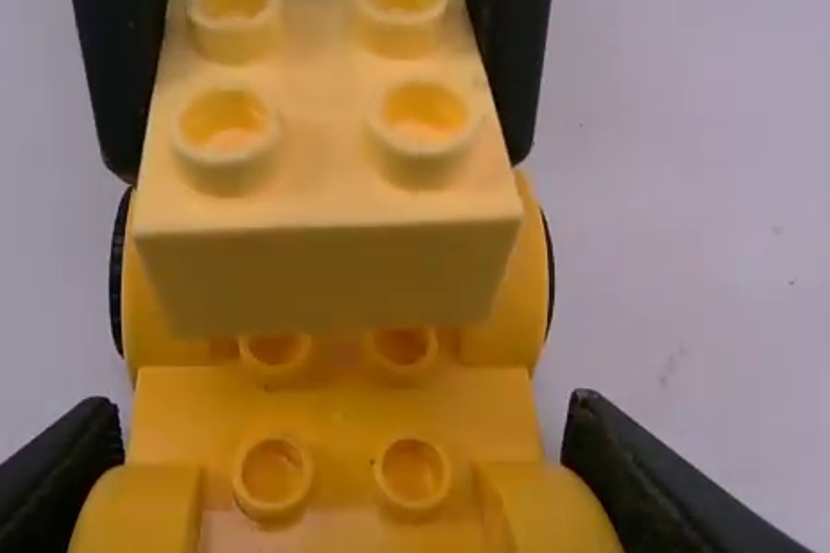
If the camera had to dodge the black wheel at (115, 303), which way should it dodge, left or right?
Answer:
right
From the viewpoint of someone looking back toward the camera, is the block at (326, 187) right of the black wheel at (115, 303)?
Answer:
no
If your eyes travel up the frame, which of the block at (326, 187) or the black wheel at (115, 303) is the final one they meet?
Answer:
the block
